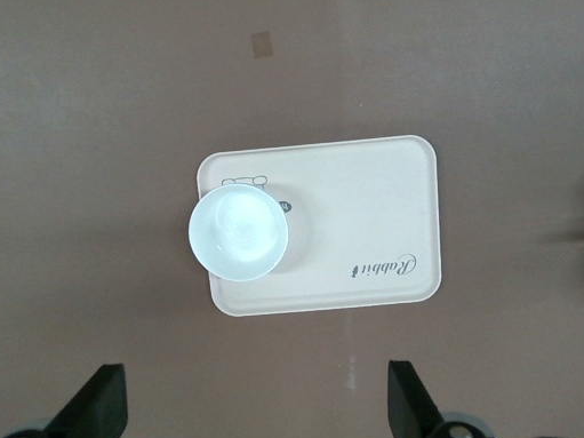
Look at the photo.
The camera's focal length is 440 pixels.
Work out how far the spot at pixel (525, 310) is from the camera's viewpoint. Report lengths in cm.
Its depth is about 60.4 centimeters.
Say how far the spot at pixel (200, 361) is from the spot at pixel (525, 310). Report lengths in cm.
About 45.0 centimeters apart.
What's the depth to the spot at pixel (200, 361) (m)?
Roughly 0.623 meters from the viewpoint.
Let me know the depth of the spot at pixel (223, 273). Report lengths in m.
I'd say 0.550 meters.
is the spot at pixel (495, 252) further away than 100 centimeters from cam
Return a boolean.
False
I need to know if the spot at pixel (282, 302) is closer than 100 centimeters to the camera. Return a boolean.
True
